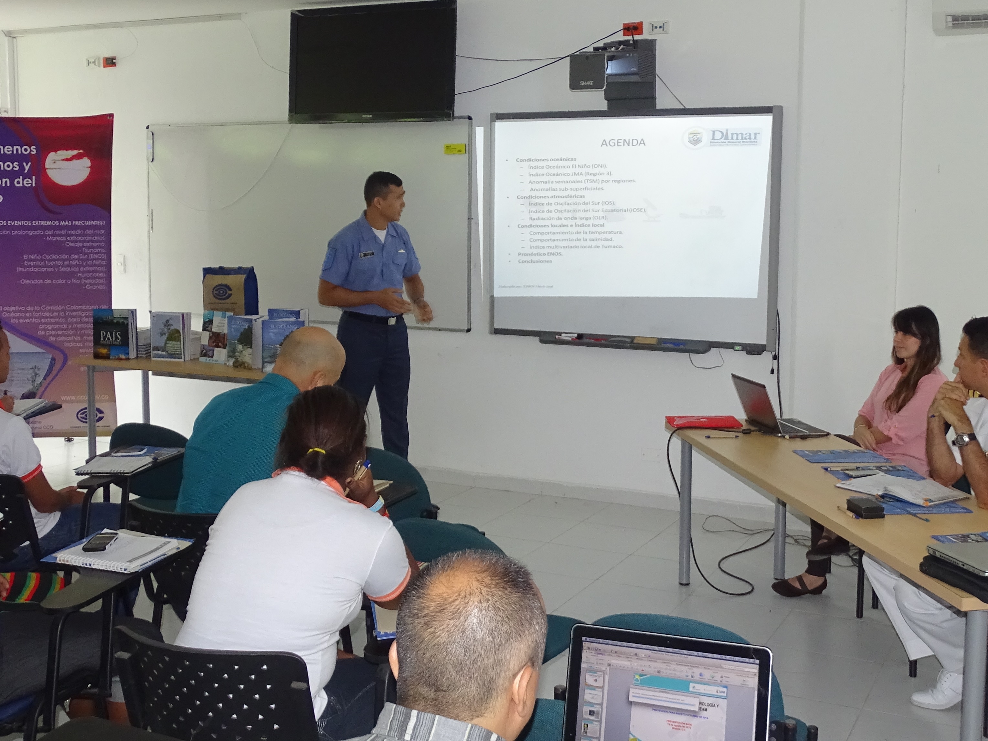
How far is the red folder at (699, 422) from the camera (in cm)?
435.9
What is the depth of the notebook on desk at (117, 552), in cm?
242.8
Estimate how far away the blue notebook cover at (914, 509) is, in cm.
299.0
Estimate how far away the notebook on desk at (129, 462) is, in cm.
344.9
